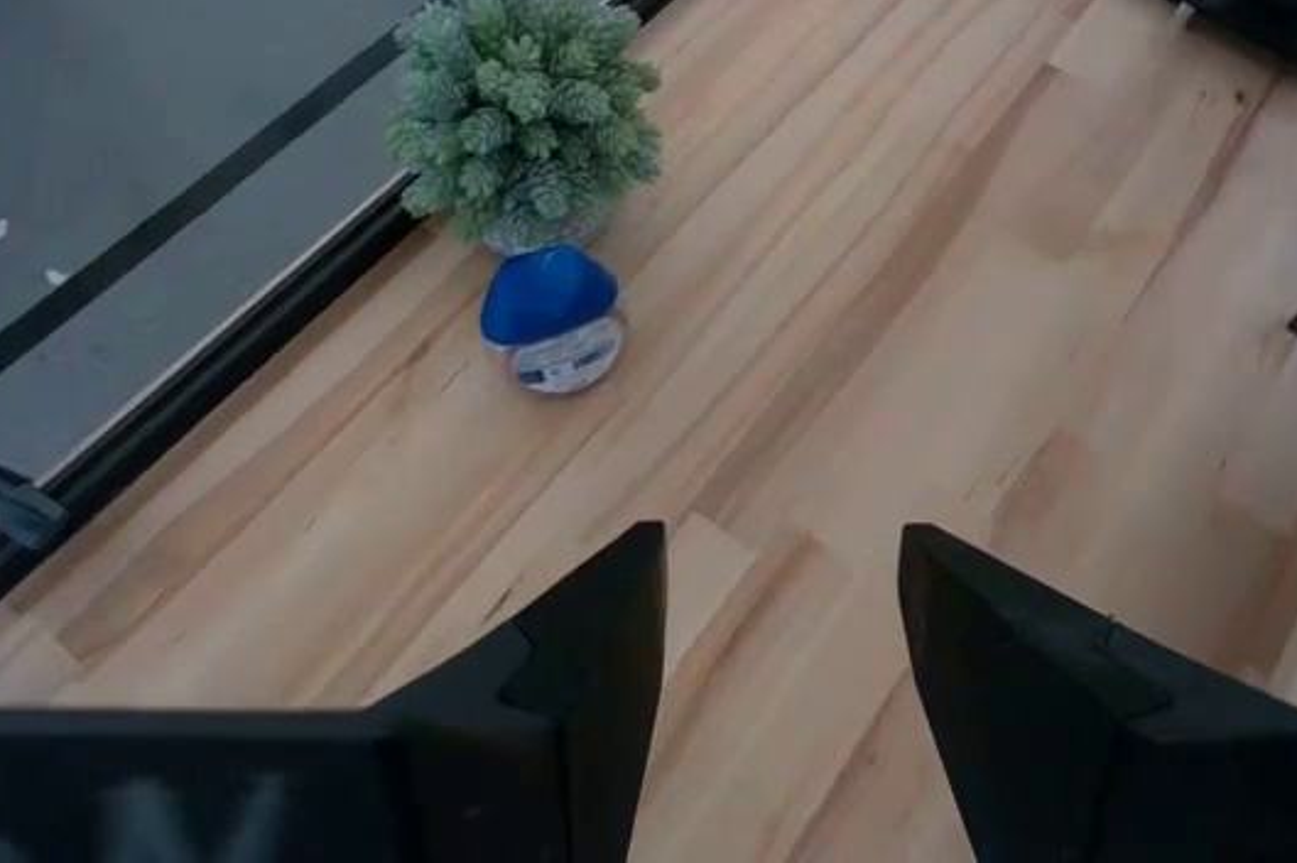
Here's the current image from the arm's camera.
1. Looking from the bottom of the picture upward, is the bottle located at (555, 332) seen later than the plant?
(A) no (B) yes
(A)
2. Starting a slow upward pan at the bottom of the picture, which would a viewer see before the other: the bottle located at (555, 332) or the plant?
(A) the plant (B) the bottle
(B)
